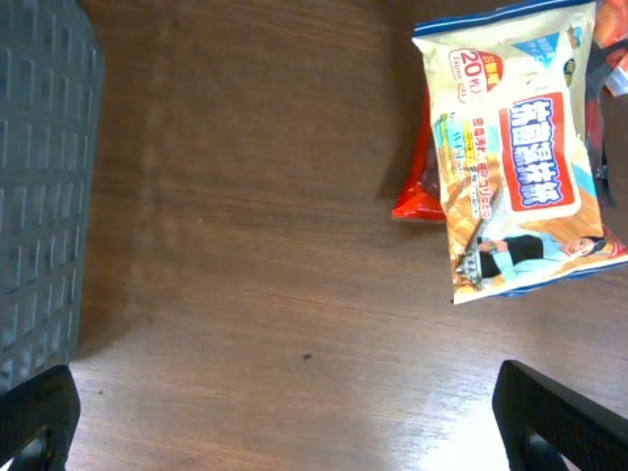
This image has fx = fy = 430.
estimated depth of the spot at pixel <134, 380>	15.8 inches
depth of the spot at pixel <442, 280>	15.9 inches
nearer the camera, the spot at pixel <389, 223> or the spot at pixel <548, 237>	the spot at pixel <548, 237>
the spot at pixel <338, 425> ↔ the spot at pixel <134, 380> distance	8.0 inches
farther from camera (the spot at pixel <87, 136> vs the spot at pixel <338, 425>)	the spot at pixel <338, 425>
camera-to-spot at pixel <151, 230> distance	15.2 inches
